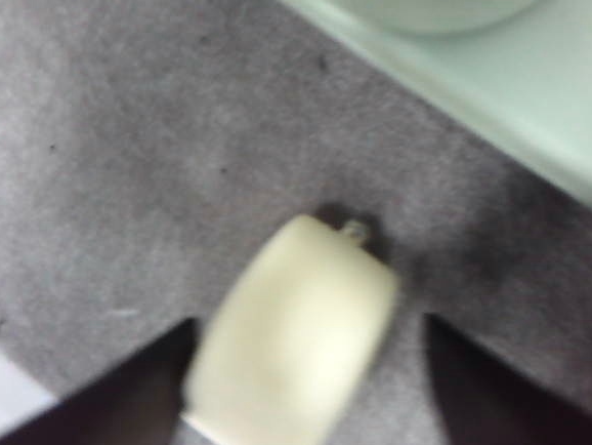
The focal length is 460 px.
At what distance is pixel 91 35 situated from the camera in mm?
142

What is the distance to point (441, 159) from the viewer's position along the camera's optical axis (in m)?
0.123

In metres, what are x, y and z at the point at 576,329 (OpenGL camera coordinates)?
(0.073, -0.028, -0.120)

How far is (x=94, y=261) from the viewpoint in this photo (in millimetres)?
151

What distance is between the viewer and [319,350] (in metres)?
0.099

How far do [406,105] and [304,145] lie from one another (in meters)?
0.030

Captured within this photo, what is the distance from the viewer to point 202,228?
141mm

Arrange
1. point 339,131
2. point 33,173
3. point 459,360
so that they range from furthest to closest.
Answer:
1. point 33,173
2. point 339,131
3. point 459,360

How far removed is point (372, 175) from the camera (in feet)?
0.420

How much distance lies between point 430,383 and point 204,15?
0.117 meters

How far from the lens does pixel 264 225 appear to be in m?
0.137

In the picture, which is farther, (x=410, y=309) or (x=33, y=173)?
(x=33, y=173)

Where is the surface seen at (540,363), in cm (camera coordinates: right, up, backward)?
(6.5, -3.8, -12.3)

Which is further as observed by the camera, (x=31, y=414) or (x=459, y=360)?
(x=31, y=414)

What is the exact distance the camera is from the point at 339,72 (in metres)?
0.127

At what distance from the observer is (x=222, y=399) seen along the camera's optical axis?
0.099m

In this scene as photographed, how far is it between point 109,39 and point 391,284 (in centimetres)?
11.0

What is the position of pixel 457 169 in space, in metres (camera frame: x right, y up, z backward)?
(0.043, 0.014, -0.123)

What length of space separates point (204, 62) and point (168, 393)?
3.55 inches

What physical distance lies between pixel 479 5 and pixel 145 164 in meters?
0.109

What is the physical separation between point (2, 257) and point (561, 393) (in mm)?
177

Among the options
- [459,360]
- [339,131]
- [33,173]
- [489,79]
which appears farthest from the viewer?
[33,173]

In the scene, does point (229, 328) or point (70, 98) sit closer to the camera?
point (229, 328)
